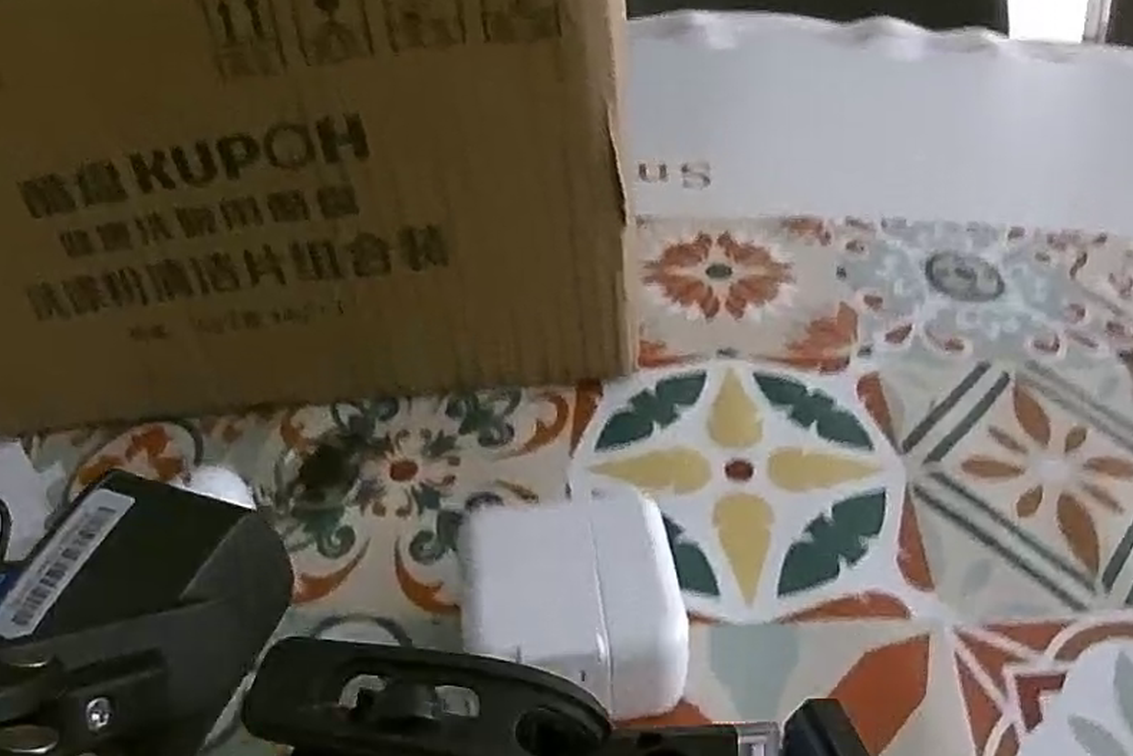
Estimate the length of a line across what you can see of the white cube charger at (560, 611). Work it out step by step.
True size ≈ 4.2 cm
Opposite edges: (465, 621), (682, 599)
Size in the image = √((682 − 465)² + (621 − 599)²) = 218 px
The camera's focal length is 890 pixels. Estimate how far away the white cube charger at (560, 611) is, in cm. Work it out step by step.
Distance from the camera = focal length × true size ÷ size in the image = 890 × 4.2 ÷ 218 = 17.1 cm
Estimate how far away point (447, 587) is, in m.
0.21
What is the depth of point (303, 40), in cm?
17.7
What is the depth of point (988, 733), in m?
0.17
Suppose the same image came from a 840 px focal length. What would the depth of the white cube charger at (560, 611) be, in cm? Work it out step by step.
Distance from the camera = focal length × true size ÷ size in the image = 840 × 4.2 ÷ 218 = 16.2 cm
